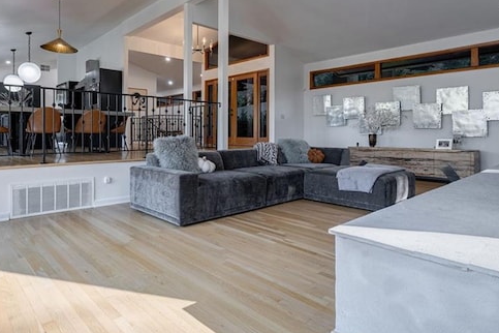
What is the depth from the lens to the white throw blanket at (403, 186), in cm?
405.3
